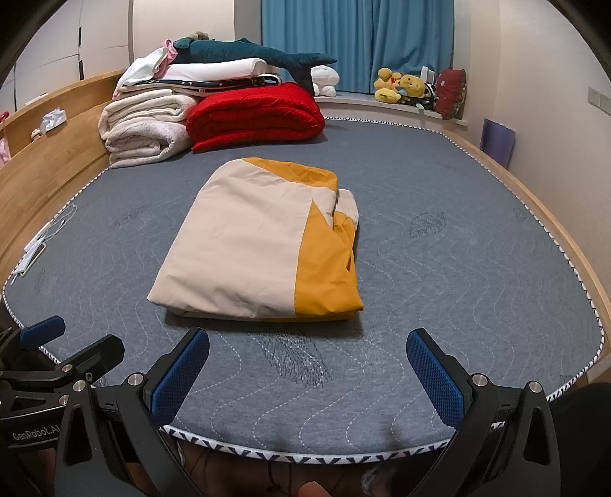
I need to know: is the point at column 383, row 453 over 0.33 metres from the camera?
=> No.
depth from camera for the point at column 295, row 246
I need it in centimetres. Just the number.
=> 31.9
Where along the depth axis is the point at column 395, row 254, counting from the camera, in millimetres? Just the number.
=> 405
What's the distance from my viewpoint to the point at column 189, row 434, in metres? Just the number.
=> 0.192
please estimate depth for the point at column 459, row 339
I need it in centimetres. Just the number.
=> 27.4
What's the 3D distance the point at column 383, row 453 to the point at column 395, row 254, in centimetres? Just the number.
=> 32.4
